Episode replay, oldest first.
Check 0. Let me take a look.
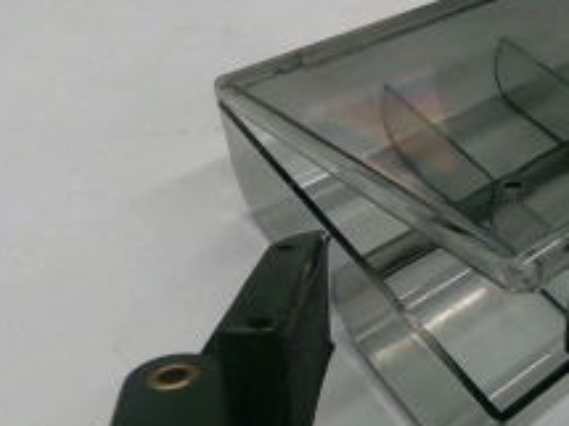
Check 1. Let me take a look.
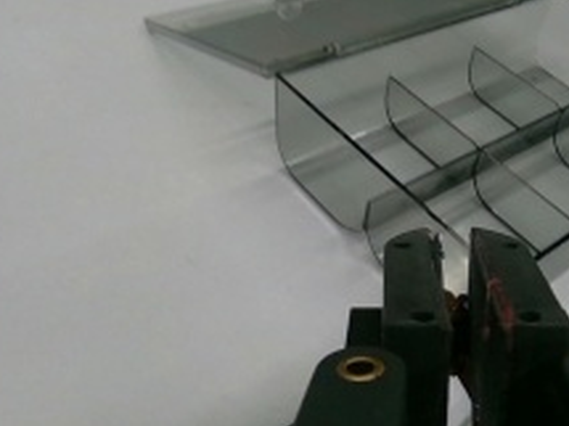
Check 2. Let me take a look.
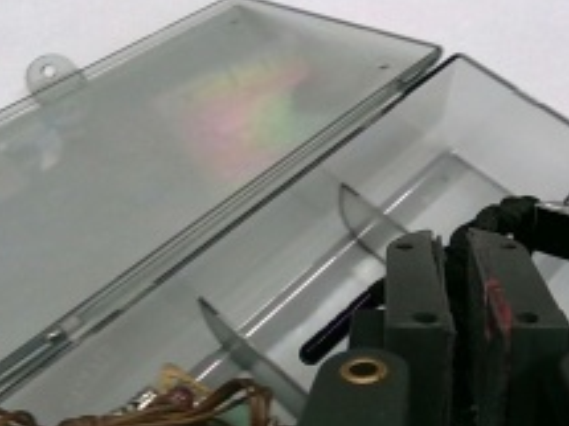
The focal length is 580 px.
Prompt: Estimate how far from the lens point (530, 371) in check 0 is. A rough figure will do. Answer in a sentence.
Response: It's roughly 155 millimeters from the lens.

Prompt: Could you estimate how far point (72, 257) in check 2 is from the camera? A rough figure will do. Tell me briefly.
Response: About 206 millimeters.

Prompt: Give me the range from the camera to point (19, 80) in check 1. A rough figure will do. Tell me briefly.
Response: About 292 millimeters from the camera.

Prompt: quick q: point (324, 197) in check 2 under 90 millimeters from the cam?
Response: no

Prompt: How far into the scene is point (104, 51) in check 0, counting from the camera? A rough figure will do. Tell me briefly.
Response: About 279 millimeters from the camera.

